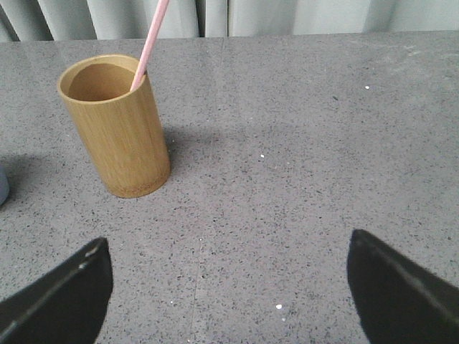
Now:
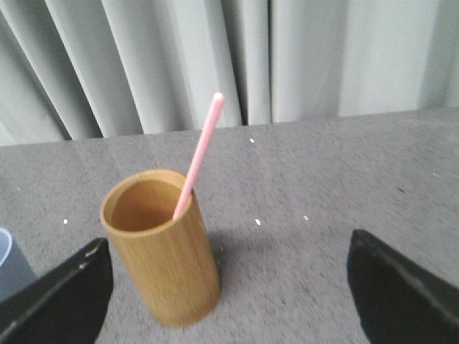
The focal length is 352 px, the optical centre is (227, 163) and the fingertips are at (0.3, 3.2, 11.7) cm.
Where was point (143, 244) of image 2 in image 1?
[99, 111]
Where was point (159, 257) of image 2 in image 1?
[114, 126]
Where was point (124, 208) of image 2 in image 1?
[80, 87]
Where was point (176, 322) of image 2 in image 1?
[130, 193]
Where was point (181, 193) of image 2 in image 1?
[135, 74]
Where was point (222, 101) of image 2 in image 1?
out of view
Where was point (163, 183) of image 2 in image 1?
[117, 68]
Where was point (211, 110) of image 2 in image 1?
out of view
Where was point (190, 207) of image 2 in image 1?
[144, 84]
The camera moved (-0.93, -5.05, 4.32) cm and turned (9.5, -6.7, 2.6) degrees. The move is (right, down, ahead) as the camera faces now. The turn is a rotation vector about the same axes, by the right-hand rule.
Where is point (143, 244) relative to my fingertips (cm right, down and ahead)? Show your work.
Match in image 1: (99, 111)
Lens distortion: small
Corrected for the turn = (99, 111) rotated by (-9.5, 6.7, -2.6) degrees = (144, 175)
Disparity in y = 175 - 244 = -69 px
Pixels from centre = 175 - 163 = 12 px
Depth = (focal length · move down - pixels from centre · move ahead) / disparity = (352 · (-5.05) - 12 · 4.32) / (-69) = (-1777.6 - 51.84) / (-69) = -1829.44 / (-69) = 26.5 cm
Right of the camera ≈ -6.2 cm
Down from the camera ≈ 6.0 cm
Offset = (right, down, depth) - fingertips = (-6.2, 6.0, 26.5) - (0.3, 3.2, 11.7) = (-6.5, 2.8, 14.8) cm
Is that point where the fingertips would close? no
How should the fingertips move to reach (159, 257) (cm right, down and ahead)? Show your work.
Match in image 1: (114, 126)
Lens distortion: small
Corrected for the turn = (114, 126) rotated by (-9.5, 6.7, -2.6) degrees = (158, 189)
Disparity in y = 189 - 257 = -68 px
Pixels from centre = 189 - 163 = 26 px
Depth = (focal length · move down - pixels from centre · move ahead) / disparity = (352 · (-5.05) - 26 · 4.32) / (-68) = (-1777.6 - 112.32) / (-68) = -1889.92 / (-68) = 27.8 cm
Right of the camera = (x - centre x) · depth / focal length = (159 - 227) · 27.8 / 352 = -5.4 cm
Down from the camera = (y - centre y) · depth / focal length = (257 - 163) · 27.8 / 352 = 7.4 cm
Offset = (right, down, depth) - fingertips = (-5.4, 7.4, 27.8) - (0.3, 3.2, 11.7) = (-5.7, 4.2, 16.1) cm
Is that point where the fingertips would close? no
